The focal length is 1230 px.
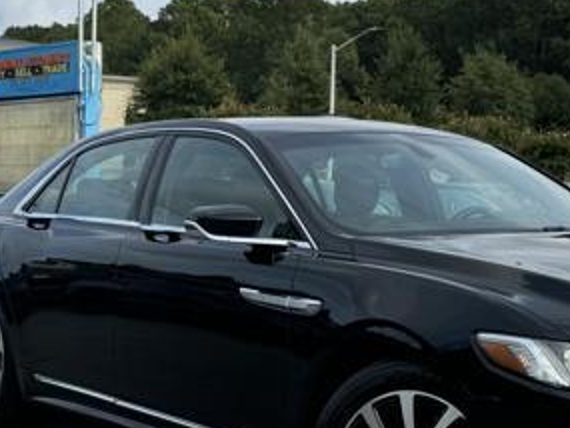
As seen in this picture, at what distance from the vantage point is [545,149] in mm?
46576

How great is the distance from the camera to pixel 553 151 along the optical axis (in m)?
46.7

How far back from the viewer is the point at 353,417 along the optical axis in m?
4.21

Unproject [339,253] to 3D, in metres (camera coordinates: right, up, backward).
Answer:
(0.20, -0.14, -4.50)

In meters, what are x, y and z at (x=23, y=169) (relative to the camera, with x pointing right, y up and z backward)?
(-4.79, 0.84, -23.15)

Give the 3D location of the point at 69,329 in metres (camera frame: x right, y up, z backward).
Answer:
(-0.99, -0.53, -5.84)

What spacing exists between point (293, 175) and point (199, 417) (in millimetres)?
1030

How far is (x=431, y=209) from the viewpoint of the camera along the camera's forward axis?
4.94m

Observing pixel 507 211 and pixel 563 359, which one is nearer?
pixel 563 359

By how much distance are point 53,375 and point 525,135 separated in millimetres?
43934

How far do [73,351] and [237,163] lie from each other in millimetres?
1301

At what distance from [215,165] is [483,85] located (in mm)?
70134

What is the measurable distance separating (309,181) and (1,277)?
7.19 feet

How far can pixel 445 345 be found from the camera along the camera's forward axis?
3.95 metres

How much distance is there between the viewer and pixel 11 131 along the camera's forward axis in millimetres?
23492

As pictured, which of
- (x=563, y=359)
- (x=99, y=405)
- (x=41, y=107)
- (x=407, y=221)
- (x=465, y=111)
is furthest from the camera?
(x=465, y=111)

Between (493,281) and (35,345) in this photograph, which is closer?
(493,281)

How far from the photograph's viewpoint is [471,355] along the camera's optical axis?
3.87 metres

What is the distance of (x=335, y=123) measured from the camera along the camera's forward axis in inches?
221

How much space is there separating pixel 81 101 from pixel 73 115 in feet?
1.22

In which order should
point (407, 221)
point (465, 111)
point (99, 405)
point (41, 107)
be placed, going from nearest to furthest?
1. point (407, 221)
2. point (99, 405)
3. point (41, 107)
4. point (465, 111)

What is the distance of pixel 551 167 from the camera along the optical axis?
45.9 m

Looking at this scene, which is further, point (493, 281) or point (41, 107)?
point (41, 107)
